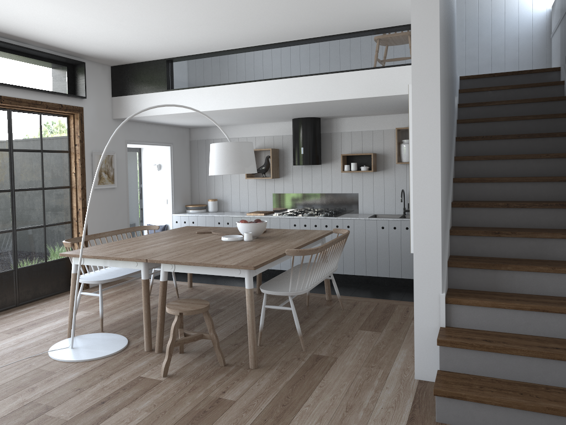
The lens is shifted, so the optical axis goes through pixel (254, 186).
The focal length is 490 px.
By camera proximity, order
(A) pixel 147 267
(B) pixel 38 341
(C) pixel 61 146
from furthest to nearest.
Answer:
(C) pixel 61 146, (B) pixel 38 341, (A) pixel 147 267

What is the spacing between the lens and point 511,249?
3517mm

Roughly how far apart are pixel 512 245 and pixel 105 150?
10.6 feet

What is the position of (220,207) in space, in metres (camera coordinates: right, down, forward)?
(-0.57, 0.34, 8.04)

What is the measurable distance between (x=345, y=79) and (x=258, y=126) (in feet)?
8.83

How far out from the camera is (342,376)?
11.0ft

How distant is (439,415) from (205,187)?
5876 millimetres

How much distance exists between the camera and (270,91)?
18.2 ft

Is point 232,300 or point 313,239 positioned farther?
point 232,300

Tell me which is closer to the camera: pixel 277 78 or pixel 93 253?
pixel 93 253

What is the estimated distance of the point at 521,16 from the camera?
241 inches

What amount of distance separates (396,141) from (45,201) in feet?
14.7

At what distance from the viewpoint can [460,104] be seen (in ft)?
16.8

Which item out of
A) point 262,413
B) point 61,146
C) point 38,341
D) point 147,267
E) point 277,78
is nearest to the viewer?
point 262,413

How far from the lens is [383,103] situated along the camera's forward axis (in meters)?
5.58

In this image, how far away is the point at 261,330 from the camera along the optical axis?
397 centimetres

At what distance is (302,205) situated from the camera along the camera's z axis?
7.44m

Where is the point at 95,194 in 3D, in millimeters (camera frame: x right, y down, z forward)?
(-2029, 104, 6215)

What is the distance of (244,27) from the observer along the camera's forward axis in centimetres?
488

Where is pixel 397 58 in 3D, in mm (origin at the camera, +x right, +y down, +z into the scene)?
(1459, -1313, 5021)

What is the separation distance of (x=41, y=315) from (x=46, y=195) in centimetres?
144

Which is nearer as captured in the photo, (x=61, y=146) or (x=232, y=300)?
(x=232, y=300)

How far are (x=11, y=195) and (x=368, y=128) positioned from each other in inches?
184
